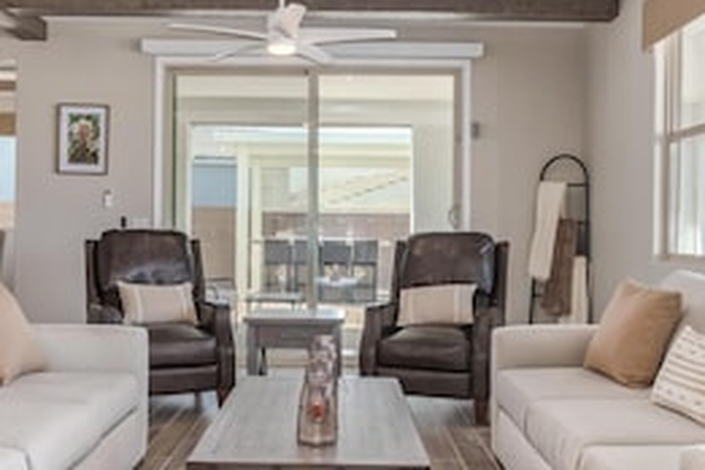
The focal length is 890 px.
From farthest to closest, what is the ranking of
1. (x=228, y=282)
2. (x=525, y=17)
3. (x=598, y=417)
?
(x=228, y=282) → (x=525, y=17) → (x=598, y=417)

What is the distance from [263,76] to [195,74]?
526 millimetres

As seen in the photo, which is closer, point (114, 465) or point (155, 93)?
point (114, 465)

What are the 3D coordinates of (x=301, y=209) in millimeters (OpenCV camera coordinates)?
(-405, -200, 6836)

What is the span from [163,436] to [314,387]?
2141 mm

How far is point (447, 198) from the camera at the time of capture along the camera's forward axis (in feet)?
22.1

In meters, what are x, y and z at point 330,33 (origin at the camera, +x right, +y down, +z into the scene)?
(-0.13, -1.13, 4.96)

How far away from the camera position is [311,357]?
8.82 feet

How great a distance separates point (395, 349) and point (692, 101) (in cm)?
210

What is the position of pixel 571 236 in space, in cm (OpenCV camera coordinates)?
(152, 1, 623)

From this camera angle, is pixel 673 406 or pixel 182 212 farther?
pixel 182 212

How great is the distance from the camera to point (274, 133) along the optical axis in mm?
6850

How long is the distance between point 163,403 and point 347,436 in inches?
116

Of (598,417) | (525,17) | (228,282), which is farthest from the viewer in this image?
(228,282)

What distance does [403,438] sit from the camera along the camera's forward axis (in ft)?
8.61

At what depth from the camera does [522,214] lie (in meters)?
6.61

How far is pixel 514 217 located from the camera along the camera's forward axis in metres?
6.61

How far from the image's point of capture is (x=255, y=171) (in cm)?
689

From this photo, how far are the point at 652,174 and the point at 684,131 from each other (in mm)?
357

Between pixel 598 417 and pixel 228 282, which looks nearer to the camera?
pixel 598 417

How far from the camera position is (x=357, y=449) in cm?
247

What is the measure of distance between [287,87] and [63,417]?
4.34 meters

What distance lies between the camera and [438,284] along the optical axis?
5.36m
